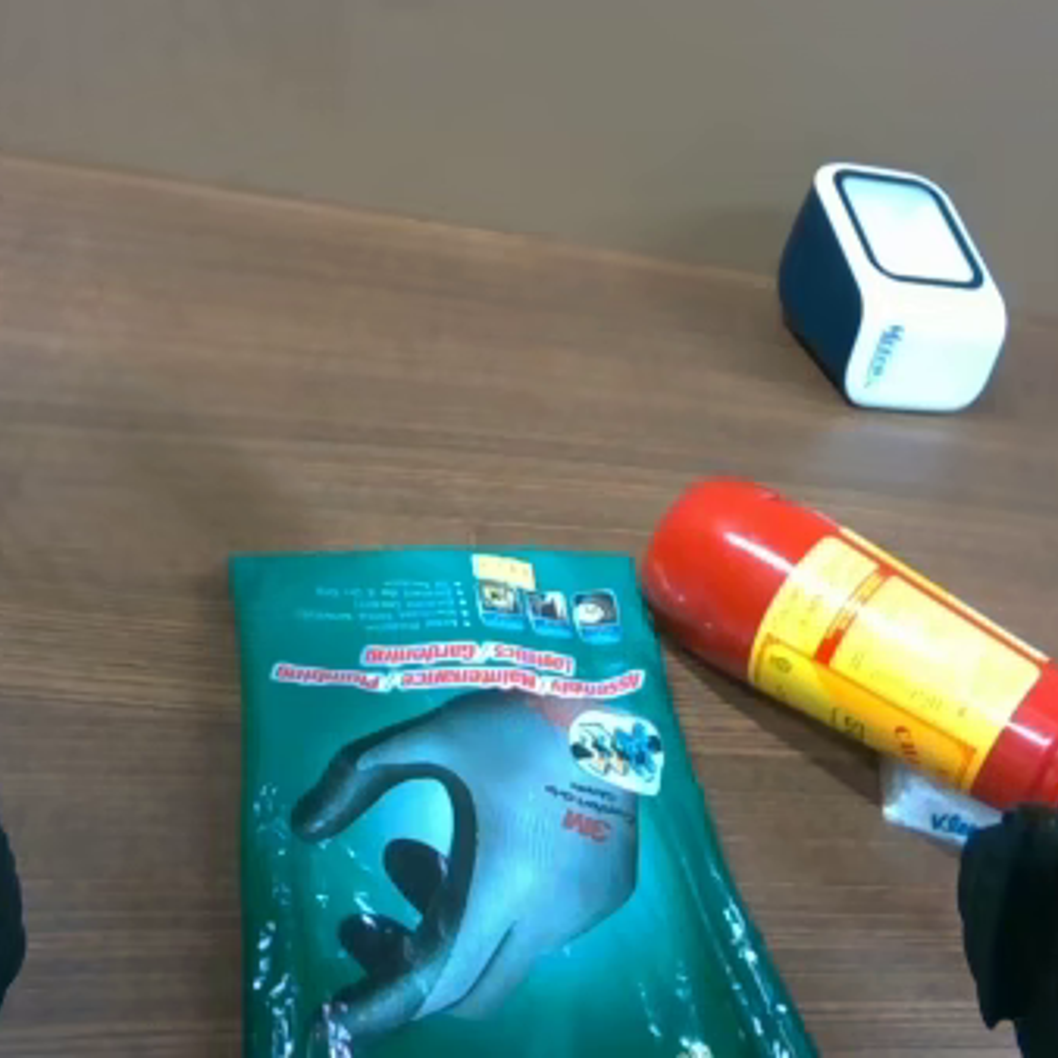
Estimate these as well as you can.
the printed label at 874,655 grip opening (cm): 5.0
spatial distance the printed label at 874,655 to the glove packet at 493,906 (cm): 13.3
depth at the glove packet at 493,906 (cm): 24.5
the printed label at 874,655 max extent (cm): 7.2
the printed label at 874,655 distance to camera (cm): 29.7
